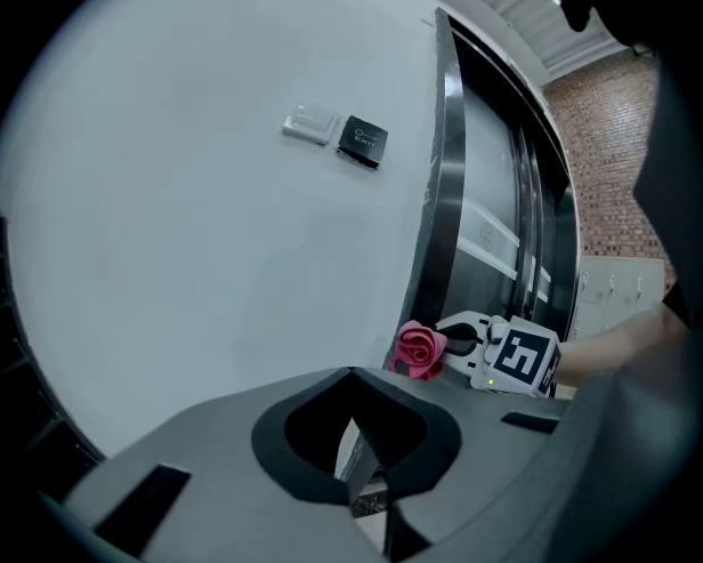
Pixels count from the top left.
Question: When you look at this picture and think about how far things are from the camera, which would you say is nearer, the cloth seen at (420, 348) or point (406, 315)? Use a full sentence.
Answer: Weighing the cloth seen at (420, 348) against point (406, 315) for camera distance, the nearer is the cloth seen at (420, 348).

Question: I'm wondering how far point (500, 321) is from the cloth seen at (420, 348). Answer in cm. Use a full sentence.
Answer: The estimated distance from point (500, 321) to the cloth seen at (420, 348) is 12.2 cm.

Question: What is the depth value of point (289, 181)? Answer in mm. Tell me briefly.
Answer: In camera coordinates, point (289, 181) has a depth of 247 mm.

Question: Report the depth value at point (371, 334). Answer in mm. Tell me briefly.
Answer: Along the camera's viewing axis, point (371, 334) is 311 mm out.

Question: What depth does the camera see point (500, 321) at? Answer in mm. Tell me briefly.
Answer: The depth of point (500, 321) is 196 mm.

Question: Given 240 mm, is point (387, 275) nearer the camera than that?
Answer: Nope

